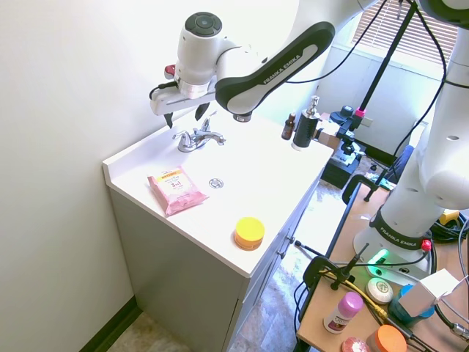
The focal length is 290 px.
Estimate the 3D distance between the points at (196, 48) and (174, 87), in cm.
14.6
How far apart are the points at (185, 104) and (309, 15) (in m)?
0.374
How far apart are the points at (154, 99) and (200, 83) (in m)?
0.125
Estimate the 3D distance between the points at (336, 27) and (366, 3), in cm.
5.5
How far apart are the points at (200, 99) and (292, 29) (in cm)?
32.2
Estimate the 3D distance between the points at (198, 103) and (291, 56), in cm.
32.7
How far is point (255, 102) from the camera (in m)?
0.594
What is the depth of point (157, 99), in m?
0.684
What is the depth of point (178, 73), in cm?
65.0
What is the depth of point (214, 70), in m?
0.646
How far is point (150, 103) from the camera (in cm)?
72.2
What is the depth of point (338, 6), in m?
0.474
